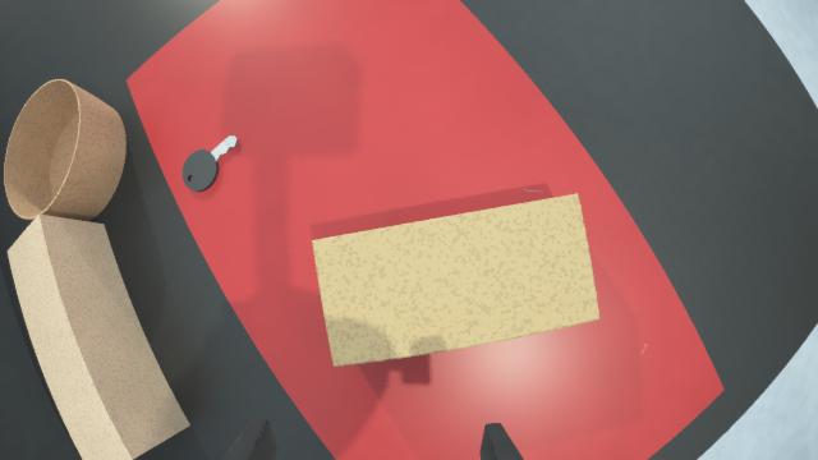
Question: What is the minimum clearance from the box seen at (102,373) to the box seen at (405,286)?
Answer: 127 mm

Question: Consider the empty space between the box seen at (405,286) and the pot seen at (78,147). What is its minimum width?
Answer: 169 mm

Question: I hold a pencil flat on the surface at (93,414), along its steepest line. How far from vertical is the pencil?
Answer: 90°

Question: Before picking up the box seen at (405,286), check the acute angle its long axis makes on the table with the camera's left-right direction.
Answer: 10°

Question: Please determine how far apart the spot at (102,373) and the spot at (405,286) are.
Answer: 181 mm

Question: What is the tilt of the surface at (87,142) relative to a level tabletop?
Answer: 89°

